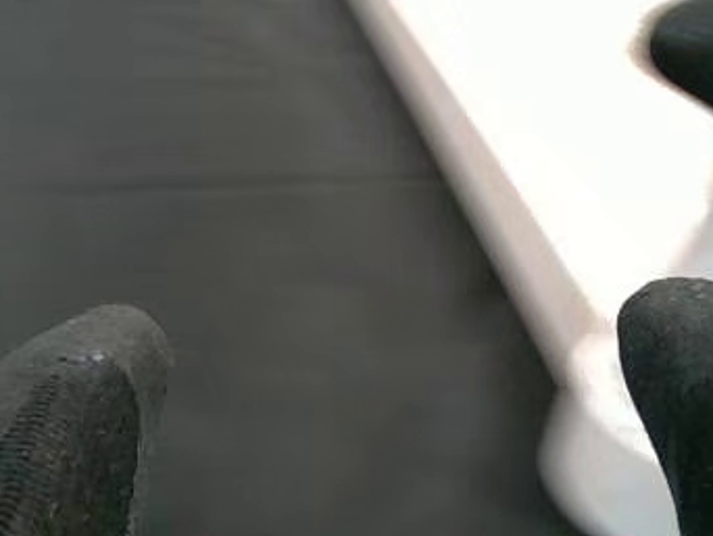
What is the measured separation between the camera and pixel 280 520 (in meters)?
0.23

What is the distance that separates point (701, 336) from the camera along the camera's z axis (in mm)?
86

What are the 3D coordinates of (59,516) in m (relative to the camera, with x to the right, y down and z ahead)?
(-0.024, 0.020, 0.067)

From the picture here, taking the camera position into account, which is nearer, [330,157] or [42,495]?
[42,495]

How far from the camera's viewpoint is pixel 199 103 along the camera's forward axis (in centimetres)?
39.1

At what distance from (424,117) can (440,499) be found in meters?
0.20

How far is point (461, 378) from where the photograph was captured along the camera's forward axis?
279 mm

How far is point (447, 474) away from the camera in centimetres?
24.9

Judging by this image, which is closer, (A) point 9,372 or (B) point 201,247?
(A) point 9,372

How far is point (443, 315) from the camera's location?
0.30 m

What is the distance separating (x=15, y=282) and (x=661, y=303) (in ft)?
0.79

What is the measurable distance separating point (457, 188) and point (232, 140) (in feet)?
0.33

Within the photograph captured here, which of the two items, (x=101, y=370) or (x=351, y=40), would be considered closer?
(x=101, y=370)

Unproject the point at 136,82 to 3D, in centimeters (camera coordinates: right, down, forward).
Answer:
(-10.5, -8.8, 39.8)

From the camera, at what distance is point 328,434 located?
0.826ft

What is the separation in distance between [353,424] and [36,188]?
0.16 metres

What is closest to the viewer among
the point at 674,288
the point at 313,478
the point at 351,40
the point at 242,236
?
the point at 674,288

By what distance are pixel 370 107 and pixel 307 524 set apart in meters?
0.23

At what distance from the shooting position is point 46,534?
0.215 ft

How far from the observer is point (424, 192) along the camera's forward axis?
359mm

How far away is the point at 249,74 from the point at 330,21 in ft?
0.30

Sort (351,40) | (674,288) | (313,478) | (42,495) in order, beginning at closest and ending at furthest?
(42,495)
(674,288)
(313,478)
(351,40)

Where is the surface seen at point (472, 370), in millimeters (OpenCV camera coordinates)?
(38, 34, 283)
